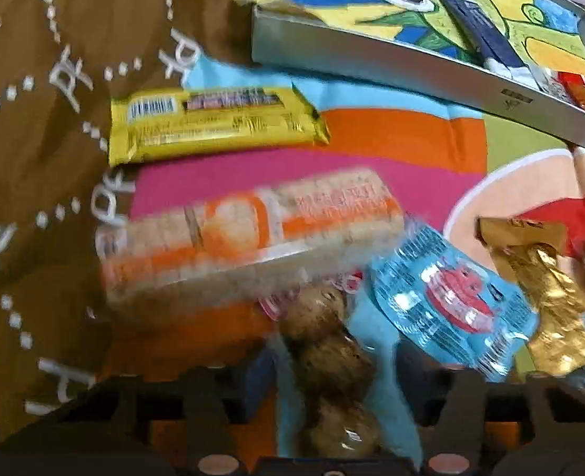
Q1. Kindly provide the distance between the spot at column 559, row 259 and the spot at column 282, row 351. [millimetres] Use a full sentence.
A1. The actual distance between the spot at column 559, row 259 and the spot at column 282, row 351 is close to 180 millimeters.

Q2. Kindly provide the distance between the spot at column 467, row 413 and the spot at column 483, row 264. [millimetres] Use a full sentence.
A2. The actual distance between the spot at column 467, row 413 and the spot at column 483, row 264 is close to 153 millimeters.

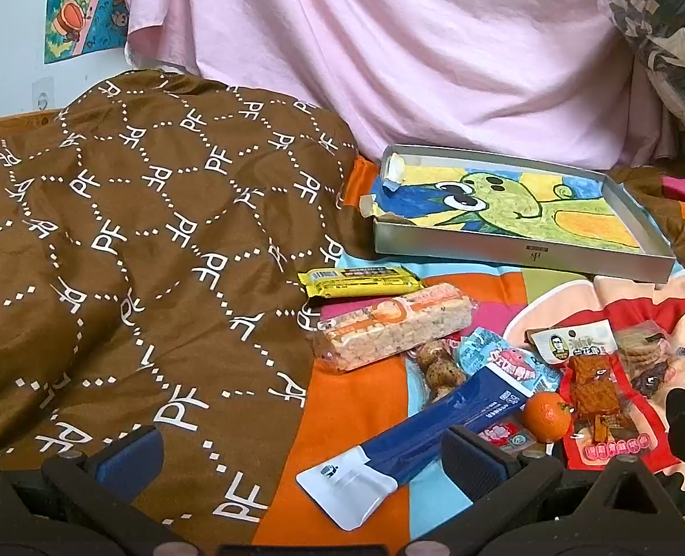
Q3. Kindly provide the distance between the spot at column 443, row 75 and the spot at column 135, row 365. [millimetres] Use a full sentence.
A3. The actual distance between the spot at column 443, row 75 and the spot at column 135, row 365 is close to 589 millimeters.

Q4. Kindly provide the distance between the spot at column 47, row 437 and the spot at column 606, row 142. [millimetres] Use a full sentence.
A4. The actual distance between the spot at column 47, row 437 and the spot at column 606, row 142 is close to 810 millimeters.

